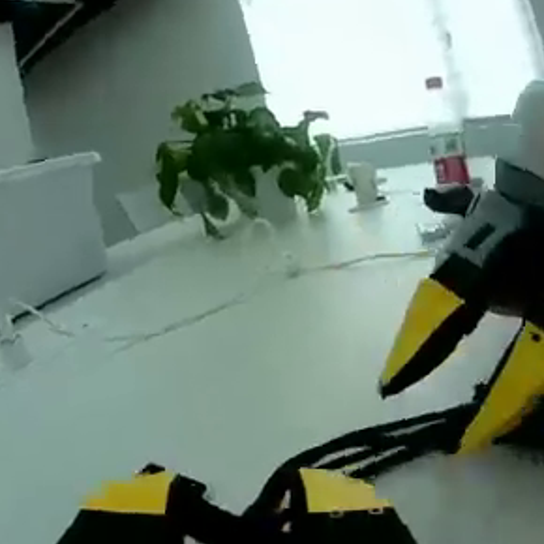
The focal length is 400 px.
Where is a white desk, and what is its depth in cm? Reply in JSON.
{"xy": [94, 387], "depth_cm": 31.1}
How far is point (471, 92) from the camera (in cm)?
181.0
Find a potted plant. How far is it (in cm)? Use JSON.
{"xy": [235, 162], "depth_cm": 78.8}
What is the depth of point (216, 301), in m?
0.456
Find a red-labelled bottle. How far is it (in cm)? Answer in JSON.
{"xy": [447, 143], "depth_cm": 57.6}
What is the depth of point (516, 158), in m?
0.154
